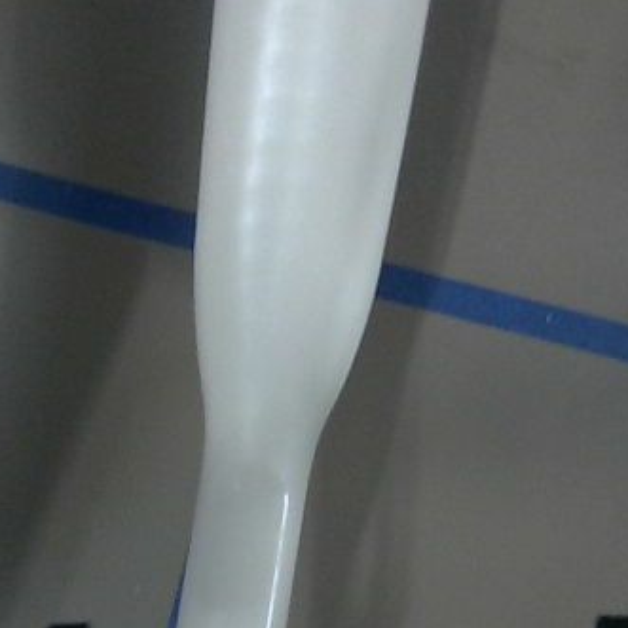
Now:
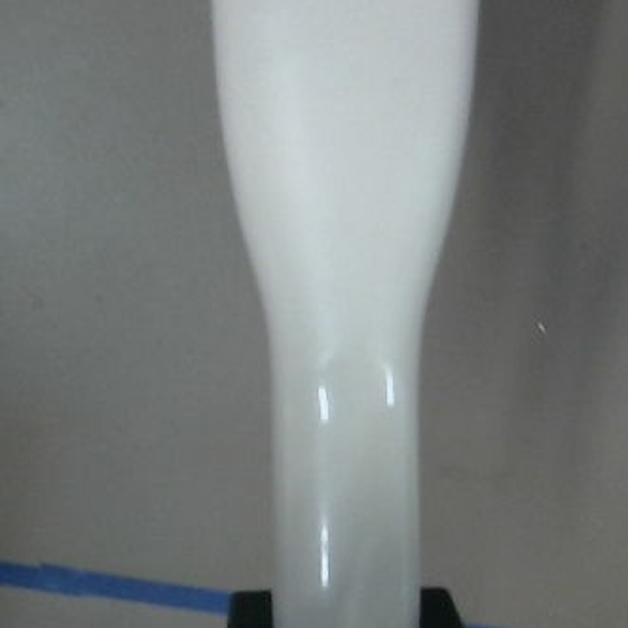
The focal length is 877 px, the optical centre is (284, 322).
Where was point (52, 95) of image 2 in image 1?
out of view
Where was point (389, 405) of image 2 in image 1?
moved
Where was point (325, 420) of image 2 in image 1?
moved
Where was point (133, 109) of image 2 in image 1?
out of view
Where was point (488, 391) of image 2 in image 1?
out of view
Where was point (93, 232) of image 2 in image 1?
out of view
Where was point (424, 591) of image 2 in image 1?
on the gripper
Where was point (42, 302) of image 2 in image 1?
out of view
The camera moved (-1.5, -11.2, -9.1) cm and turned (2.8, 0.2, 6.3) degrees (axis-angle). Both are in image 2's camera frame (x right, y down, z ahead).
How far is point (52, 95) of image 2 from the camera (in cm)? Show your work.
Match in image 1: out of view, so can't triangulate
Depth by eye: about 26.9 cm
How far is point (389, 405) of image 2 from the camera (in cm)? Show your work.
Match in image 1: it moved, so can't triangulate
Depth by eye: about 12.6 cm
